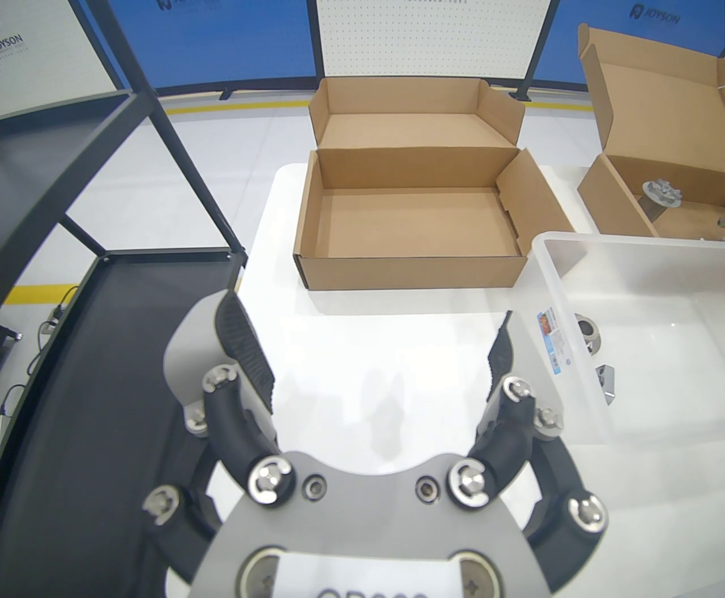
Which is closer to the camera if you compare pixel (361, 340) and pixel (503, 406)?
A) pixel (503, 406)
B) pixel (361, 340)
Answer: A
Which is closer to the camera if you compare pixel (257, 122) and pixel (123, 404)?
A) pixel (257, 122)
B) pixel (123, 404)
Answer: B
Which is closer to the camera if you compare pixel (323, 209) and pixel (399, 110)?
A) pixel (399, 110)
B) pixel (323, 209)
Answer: B
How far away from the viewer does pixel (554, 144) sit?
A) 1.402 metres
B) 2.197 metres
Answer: A
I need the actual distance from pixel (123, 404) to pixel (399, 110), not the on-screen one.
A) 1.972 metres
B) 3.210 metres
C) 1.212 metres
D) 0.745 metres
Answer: D
